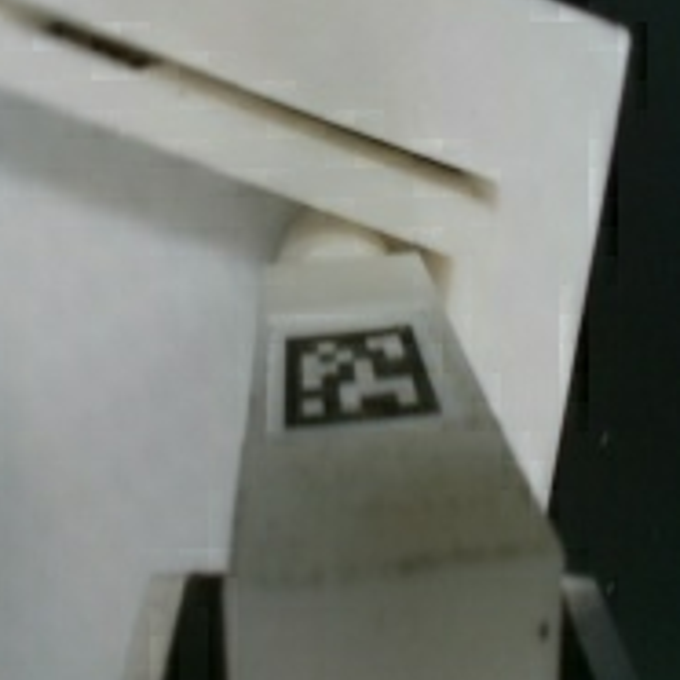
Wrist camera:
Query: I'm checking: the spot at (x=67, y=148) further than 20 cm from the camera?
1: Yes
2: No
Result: 2
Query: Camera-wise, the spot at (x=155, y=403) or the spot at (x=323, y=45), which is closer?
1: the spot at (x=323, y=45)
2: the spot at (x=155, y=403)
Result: 1
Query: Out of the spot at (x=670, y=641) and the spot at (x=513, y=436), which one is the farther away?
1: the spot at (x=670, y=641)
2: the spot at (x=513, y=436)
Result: 1
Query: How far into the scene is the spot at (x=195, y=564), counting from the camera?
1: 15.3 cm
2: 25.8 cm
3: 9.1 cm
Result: 1
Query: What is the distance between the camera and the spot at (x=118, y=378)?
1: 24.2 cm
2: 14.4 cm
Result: 2
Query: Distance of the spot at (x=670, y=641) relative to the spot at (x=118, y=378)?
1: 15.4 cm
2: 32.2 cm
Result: 1
